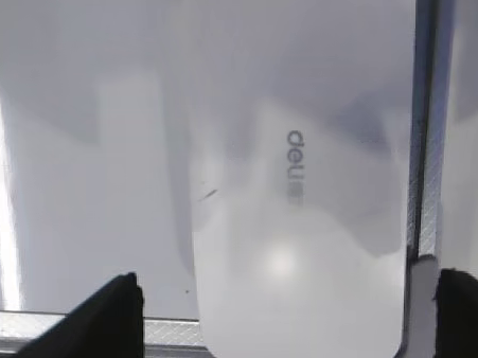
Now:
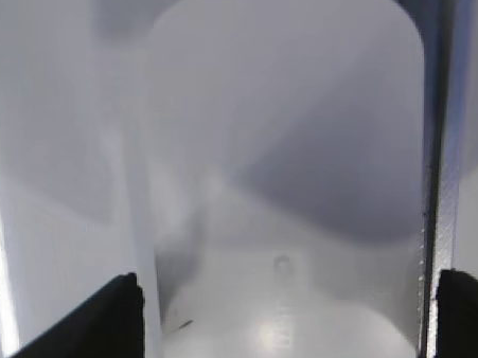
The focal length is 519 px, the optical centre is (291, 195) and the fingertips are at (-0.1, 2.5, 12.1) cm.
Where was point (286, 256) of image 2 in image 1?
[298, 131]
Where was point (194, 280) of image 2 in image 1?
[216, 148]
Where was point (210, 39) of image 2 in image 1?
out of view
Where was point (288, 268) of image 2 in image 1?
[299, 138]
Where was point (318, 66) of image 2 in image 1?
out of view
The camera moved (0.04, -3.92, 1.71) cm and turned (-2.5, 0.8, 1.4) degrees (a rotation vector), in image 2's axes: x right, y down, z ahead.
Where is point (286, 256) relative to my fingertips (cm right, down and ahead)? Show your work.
Same point in image 1: (298, 131)
Lens distortion: small
Without the rotation = (298, 131) rotated by (2.5, -0.8, -1.4) degrees = (289, 108)
Shift in y = 108 − 256 = -148 px
Pixels from centre = 108 − 195 = -87 px
Depth = (focal length × move down − pixels from centre × move ahead) / shift = (519 × (-3.92) − (-87) × 1.71) / (-148) = (-2034.48 − (-148.77)) / (-148) = -1885.71 / (-148) = 12.7 cm
Right of the camera = (x − centre x) × depth / focal length = (286 − 291) × 12.7 / 519 = -0.1 cm
Down from the camera = (y − centre y) × depth / focal length = (256 − 195) × 12.7 / 519 = 1.5 cm
From the fingertips = (right, down, depth) − fingertips = (-0.1, 1.5, 12.7) − (-0.1, 2.5, 12.1) = (0.0, -1.0, 0.6) cm
Would the fingertips close on that exact spot? maybe
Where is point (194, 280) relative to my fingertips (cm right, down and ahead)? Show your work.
Same point in image 1: (216, 148)
Lens distortion: small
Without the rotation = (216, 148) rotated by (2.5, -0.8, -1.4) degrees = (207, 127)
Shift in y = 127 − 280 = -153 px
Pixels from centre = 127 − 195 = -68 px
Depth = (focal length × move down − pixels from centre × move ahead) / shift = (519 × (-3.92) − (-68) × 1.71) / (-153) = (-2034.48 − (-116.28)) / (-153) = -1918.2 / (-153) = 12.5 cm
Right of the camera = (x − centre x) × depth / focal length = (194 − 291) × 12.5 / 519 = -2.3 cm
Down from the camera = (y − centre y) × depth / focal length = (280 − 195) × 12.5 / 519 = 2.0 cm
From the fingertips = (right, down, depth) − fingertips = (-2.3, 2.0, 12.5) − (-0.1, 2.5, 12.1) = (-2.2, -0.5, 0.4) cm
Would the fingertips close on that exact spot? maybe
